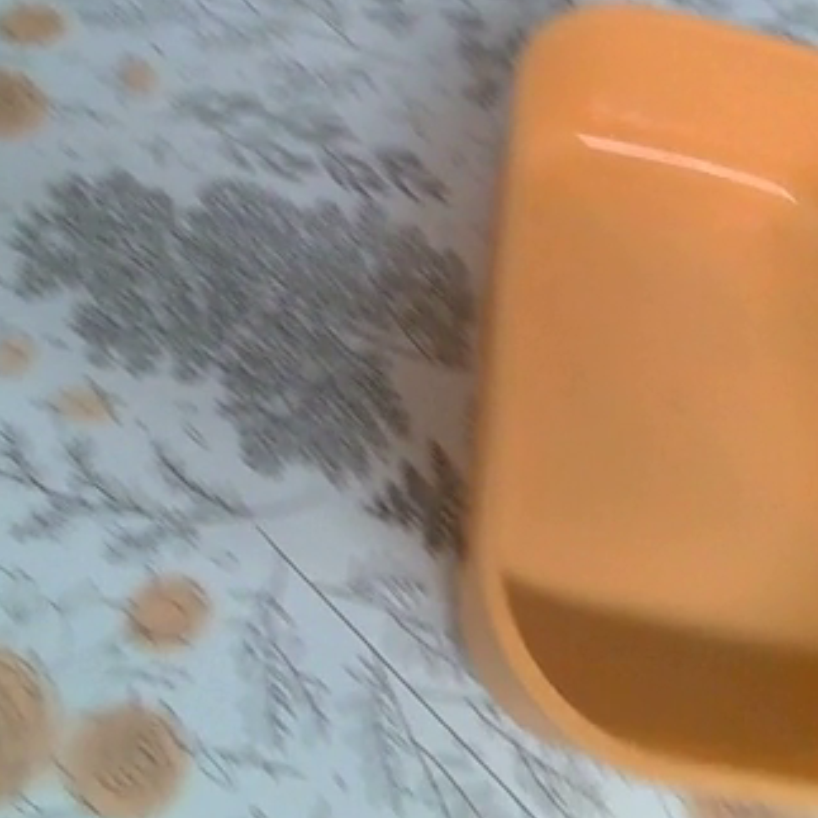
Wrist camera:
1. Operator question: is the orange tub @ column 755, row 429 to the gripper's left in this view?
no
